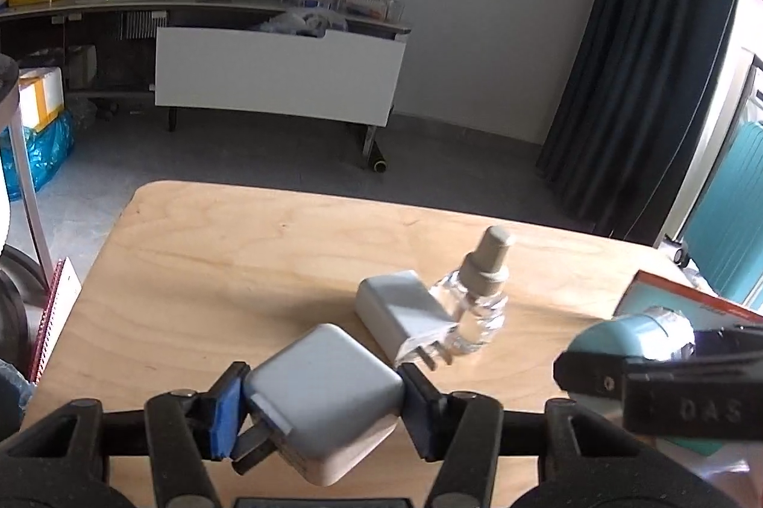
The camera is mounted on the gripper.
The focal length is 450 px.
(1) If the white square charger block at [328, 401] were slid straight toward the bottle at [469, 292], would it move right or left across the image?
Solution: right
(2) To tow the bottle at [469, 292] farther from the white square charger block at [328, 401], which way should the robot drag it, left or right?
Solution: right
(3) Suppose the image is a map with north at the top. Is the white square charger block at [328, 401] north of the bottle at [469, 292]?
Solution: no
(4) A robot ignoring depth compares the image sizes of the white square charger block at [328, 401] and the bottle at [469, 292]. Would it underestimate or overestimate the true size of the bottle at [469, 292] relative to the white square charger block at [328, 401]?
Solution: underestimate
(5) If a sonar at the camera pinged, whose echo would come back first, the bottle at [469, 292] or the white square charger block at [328, 401]?
Solution: the white square charger block
(6) To crop the bottle at [469, 292] out of the photo while keeping the white square charger block at [328, 401], which edge should you trim from: top or bottom?
Solution: top
